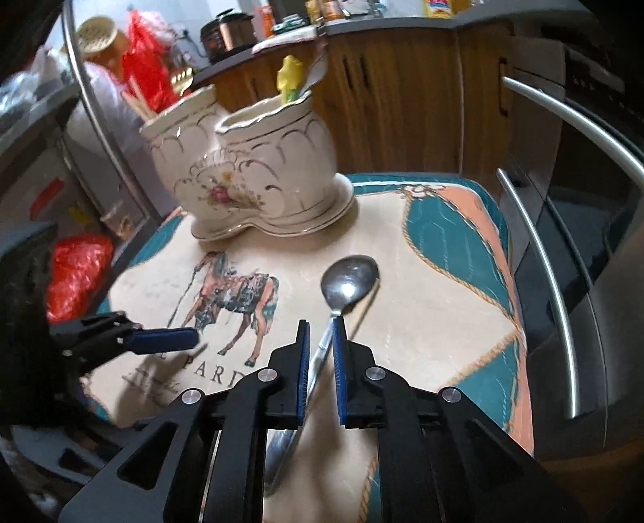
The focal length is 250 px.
Looking at this photo, what's the depth of the cloth at (442, 322) in cm? Just the number. 14.0
Tell me the distance from the viewpoint to the surface at (167, 171). Answer in cm. Just the number. 17.6
Which is closer to where the photo was taken from, the surface at (220, 236) or the surface at (370, 123)? surface at (220, 236)
please estimate depth for the surface at (469, 177)
Answer in cm. Just the number. 80.1
